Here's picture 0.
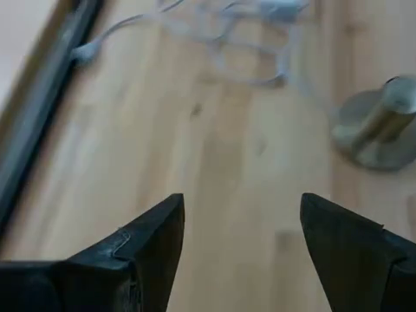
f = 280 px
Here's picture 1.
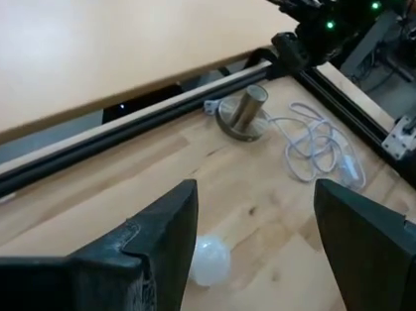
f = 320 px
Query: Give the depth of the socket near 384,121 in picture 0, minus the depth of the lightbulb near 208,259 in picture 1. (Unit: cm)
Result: -9.7 centimetres
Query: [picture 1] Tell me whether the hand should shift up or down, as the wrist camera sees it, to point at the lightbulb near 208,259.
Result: down
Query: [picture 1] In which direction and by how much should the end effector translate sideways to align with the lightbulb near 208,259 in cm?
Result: left 3.9 centimetres
